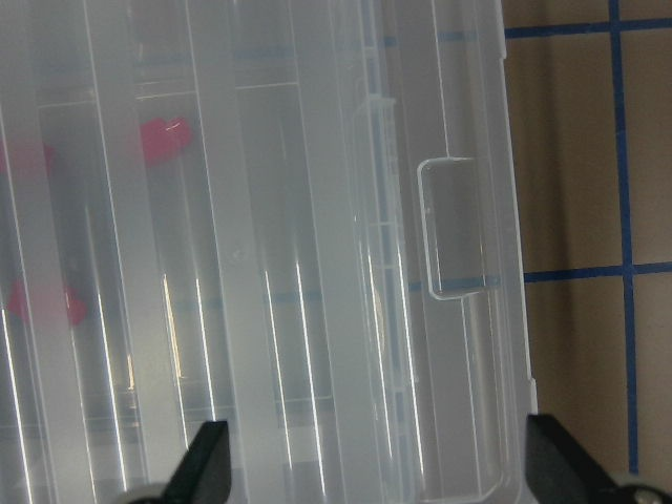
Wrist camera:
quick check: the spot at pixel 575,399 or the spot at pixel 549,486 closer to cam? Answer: spot at pixel 549,486
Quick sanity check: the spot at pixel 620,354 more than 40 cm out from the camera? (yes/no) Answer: yes
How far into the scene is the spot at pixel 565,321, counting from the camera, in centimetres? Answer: 48.5
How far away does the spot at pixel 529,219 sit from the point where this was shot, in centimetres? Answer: 47.9
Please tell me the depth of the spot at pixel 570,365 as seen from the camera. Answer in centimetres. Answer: 48.8
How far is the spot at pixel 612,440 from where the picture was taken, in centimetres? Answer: 49.3
